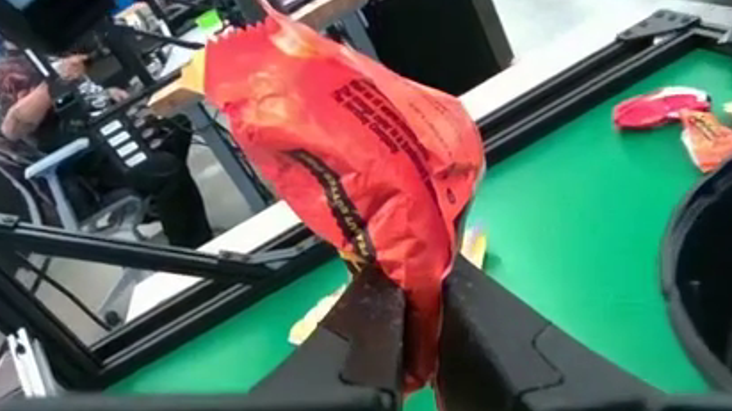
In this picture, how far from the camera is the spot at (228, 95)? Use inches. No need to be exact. roughly 4 in
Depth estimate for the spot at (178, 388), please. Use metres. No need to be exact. roughly 0.55 m
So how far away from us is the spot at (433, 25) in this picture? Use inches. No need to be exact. roughly 96 in
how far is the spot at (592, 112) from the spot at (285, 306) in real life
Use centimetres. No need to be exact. roughly 36 cm
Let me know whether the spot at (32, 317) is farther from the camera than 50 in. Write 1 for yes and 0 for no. 0
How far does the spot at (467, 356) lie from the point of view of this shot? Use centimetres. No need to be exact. roughly 8 cm
